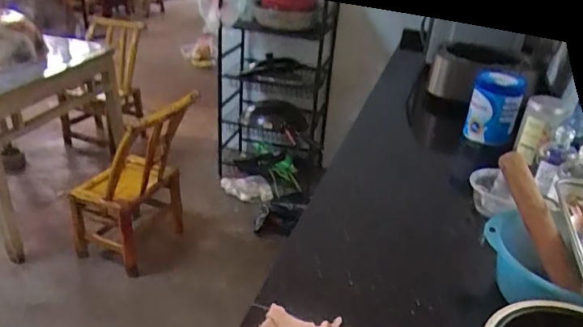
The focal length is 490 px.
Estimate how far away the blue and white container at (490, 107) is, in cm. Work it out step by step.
Edge pixels: (503, 70), (485, 145)
Actual span ≈ 20.8 cm
Span in pixels = √((503 − 485)² + (145 − 70)²) = 77 px
Distance from the camera = focal length × actual span / span in pixels = 490 × 20.8 / 77 = 132.4 cm
